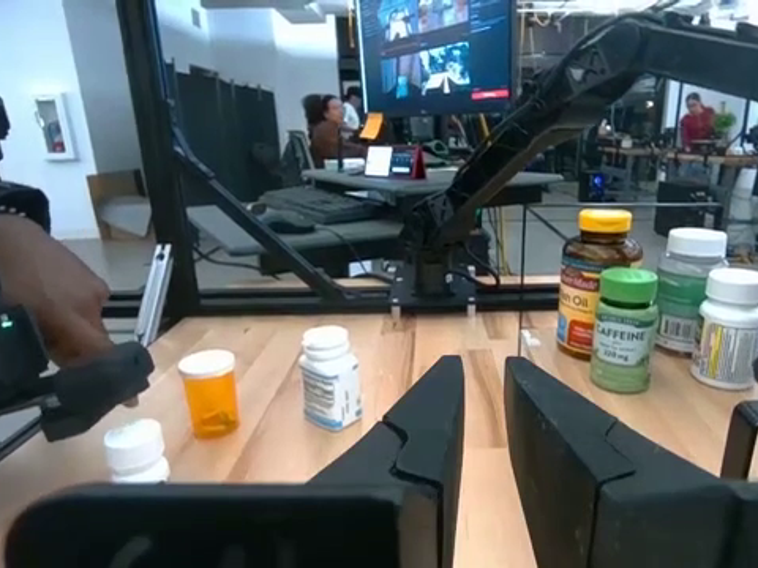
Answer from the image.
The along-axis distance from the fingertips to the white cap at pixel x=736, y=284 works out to 0.283 metres.
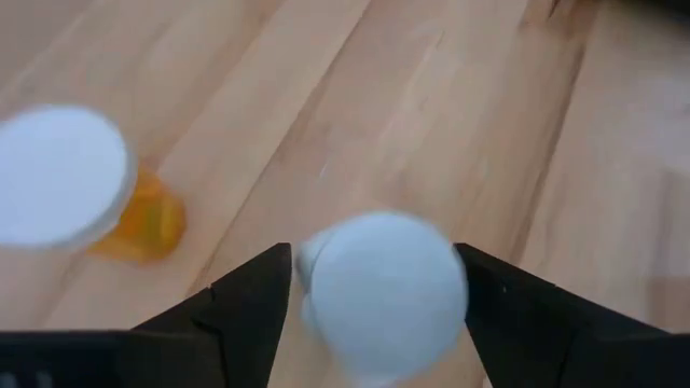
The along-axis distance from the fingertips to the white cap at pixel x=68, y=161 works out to 0.010 metres.
